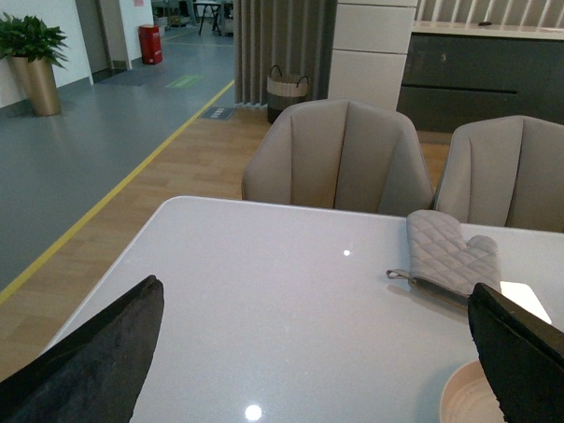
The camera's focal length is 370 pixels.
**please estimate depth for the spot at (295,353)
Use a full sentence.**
The camera depth at the spot at (295,353) is 480 mm.

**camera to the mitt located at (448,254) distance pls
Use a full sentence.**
Relative to the camera, the mitt located at (448,254) sits at a depth of 627 mm.

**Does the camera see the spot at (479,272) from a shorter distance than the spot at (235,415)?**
no

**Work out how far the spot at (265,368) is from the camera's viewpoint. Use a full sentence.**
Along the camera's viewing axis, the spot at (265,368) is 458 mm out.

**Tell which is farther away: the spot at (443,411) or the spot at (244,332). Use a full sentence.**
When the spot at (443,411) and the spot at (244,332) are compared by camera distance, the farther is the spot at (244,332).

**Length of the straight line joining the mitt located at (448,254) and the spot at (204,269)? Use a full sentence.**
Taking depth into account, the mitt located at (448,254) and the spot at (204,269) are 413 mm apart.

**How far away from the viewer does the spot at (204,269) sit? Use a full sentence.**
The estimated depth of the spot at (204,269) from the camera is 633 mm.

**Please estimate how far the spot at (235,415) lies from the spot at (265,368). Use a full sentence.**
The direct distance between the spot at (235,415) and the spot at (265,368) works out to 68 mm.

